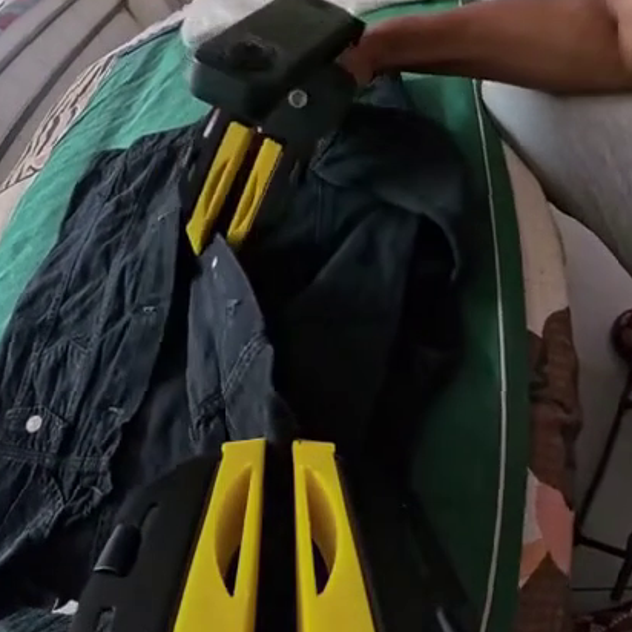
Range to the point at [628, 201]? 411 mm
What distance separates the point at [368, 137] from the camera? 436 mm
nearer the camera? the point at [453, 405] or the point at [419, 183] the point at [453, 405]
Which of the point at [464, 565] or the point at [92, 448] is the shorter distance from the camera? the point at [464, 565]
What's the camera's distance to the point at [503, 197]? 431 mm
